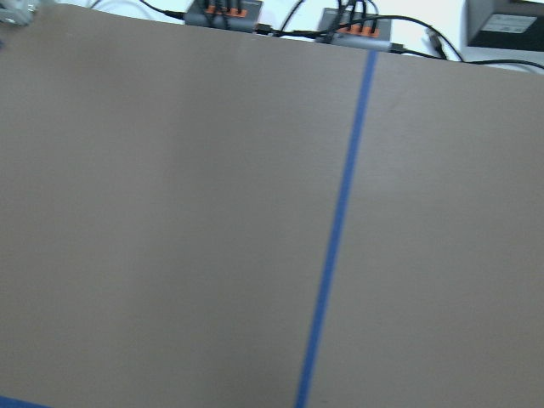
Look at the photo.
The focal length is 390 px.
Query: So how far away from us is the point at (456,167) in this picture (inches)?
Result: It's 15.0in away.
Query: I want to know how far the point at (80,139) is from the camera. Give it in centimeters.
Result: 39.9cm, roughly.
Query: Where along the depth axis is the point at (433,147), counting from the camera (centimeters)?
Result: It's 38.5cm away.
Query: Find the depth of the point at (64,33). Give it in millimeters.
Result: Close to 423mm.
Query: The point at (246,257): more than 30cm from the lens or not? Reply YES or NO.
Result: YES
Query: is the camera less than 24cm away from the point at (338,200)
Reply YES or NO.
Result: NO
